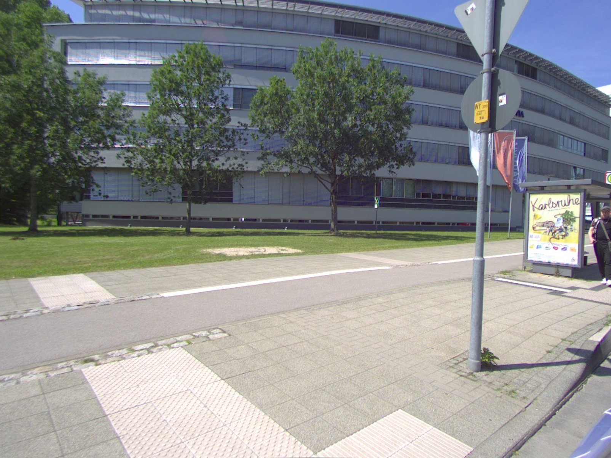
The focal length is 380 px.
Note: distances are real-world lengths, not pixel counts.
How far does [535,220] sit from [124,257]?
1071cm

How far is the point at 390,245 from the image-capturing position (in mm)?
15543

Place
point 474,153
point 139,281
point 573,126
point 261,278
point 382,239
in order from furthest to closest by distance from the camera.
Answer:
point 573,126 → point 474,153 → point 382,239 → point 261,278 → point 139,281

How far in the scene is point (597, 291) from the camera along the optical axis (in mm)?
7617

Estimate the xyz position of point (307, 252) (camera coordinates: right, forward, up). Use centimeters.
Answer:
(8, 1228, -74)

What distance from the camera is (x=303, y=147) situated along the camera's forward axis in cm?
1936

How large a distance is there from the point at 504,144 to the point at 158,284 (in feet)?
83.9

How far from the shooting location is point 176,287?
265 inches

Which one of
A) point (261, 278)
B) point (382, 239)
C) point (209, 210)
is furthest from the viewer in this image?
point (209, 210)

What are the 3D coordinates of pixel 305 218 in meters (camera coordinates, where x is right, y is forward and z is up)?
(0.02, 32.74, 0.86)

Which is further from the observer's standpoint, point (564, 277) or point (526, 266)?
point (526, 266)

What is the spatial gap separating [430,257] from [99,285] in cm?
960

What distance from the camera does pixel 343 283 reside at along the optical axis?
24.2ft

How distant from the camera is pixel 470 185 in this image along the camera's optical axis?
37.2 metres

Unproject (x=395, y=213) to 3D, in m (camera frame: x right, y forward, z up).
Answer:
(8.28, 34.48, 1.33)

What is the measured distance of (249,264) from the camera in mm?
9425

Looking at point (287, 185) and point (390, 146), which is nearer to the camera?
point (390, 146)

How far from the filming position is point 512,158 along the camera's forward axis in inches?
1006

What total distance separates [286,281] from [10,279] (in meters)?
5.12

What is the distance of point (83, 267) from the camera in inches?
329

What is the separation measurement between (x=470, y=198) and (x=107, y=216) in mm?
34910

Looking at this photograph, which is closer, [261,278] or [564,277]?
[261,278]

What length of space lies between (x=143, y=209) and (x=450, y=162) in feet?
91.6
